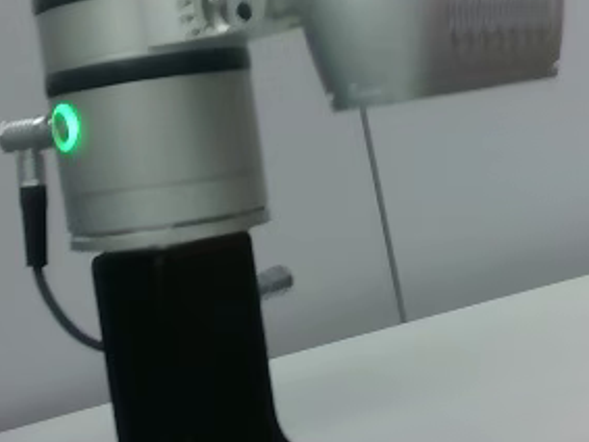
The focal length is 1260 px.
The surface at column 163, row 288 has a depth from the camera of 331 millimetres.
Depth comparison of the surface at column 369, row 434 and the surface at column 78, row 67: the farther is the surface at column 369, row 434.
The depth at the surface at column 30, row 21 is 742 millimetres.
The estimated depth of the surface at column 513, row 217 from the camera is 830 millimetres.
From the viewpoint of this photo, the surface at column 488, row 153 is 816 millimetres away.
The depth at the surface at column 423, row 432 is 656 millimetres.
The surface at column 369, row 434 and the surface at column 513, row 217 are 226 millimetres apart.
Measured in 3D, the distance from the surface at column 423, row 432 to the surface at column 163, row 288 is 352 millimetres.
